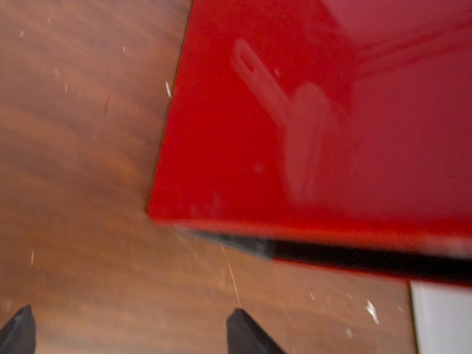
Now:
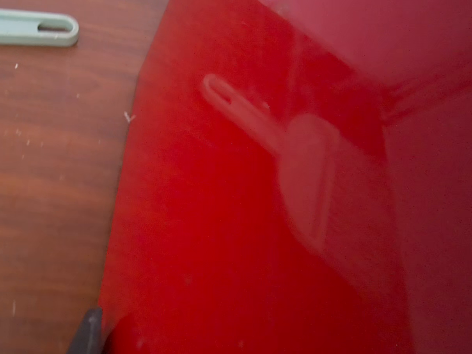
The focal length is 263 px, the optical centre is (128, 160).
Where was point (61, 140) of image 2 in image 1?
[100, 95]
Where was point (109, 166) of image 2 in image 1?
[142, 137]
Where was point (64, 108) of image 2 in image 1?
[108, 60]
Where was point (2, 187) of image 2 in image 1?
[33, 131]
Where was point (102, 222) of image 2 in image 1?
[126, 192]
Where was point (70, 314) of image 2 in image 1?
[84, 273]
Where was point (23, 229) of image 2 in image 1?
[50, 181]
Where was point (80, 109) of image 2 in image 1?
[123, 65]
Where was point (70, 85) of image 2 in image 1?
[117, 35]
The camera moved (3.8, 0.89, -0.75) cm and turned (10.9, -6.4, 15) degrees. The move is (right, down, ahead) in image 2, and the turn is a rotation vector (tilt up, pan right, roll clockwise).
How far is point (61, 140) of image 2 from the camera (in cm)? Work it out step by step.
In image 1: (100, 95)
Lens distortion: small
Without the rotation = (100, 95) rotated by (-10.9, 6.4, -15) degrees = (121, 151)
Parallax in x = 121 - 61 = 60 px
Pixels from centre = 121 - 128 = -7 px
Depth = (focal length · move right - pixels from centre · move ahead) / parallax = (263 · 3.8 - (-7) · (-0.75)) / 60 = (999.4 - 5.25) / 60 = 994.15 / 60 = 16.6 cm
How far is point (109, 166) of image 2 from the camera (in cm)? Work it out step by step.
In image 1: (142, 137)
Lens distortion: small
Without the rotation = (142, 137) rotated by (-10.9, 6.4, -15) degrees = (172, 180)
Parallax in x = 172 - 109 = 63 px
Pixels from centre = 172 - 128 = 44 px
Depth = (focal length · move right - pixels from centre · move ahead) / parallax = (263 · 3.8 - 44 · (-0.75)) / 63 = (999.4 - (-33)) / 63 = 1032.4 / 63 = 16.4 cm
